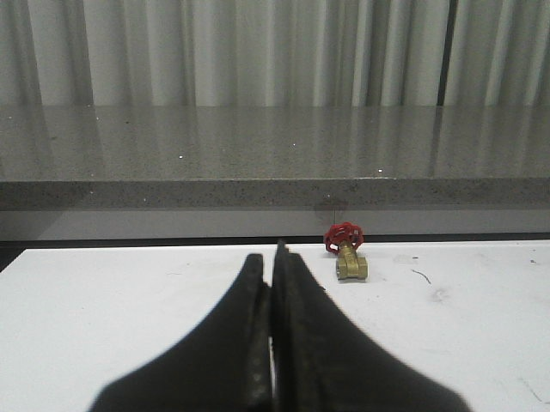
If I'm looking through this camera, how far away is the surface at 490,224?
59.9cm
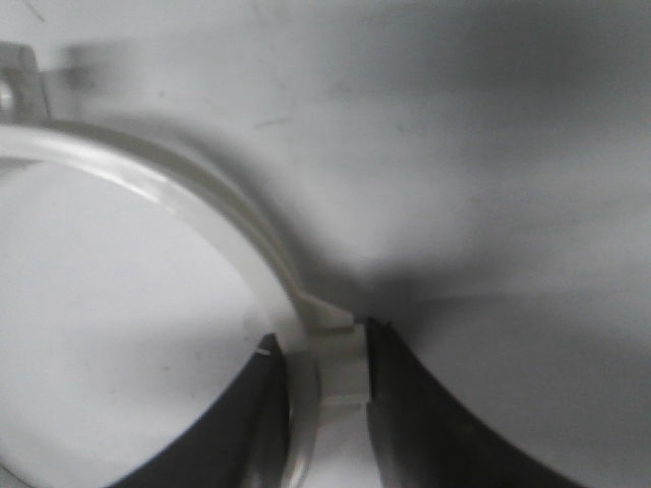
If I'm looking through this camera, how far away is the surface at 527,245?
11.8cm
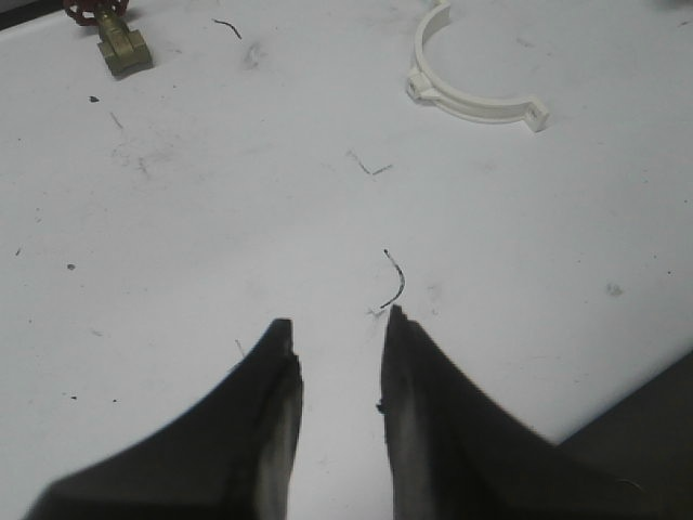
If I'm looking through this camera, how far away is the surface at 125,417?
30.3cm
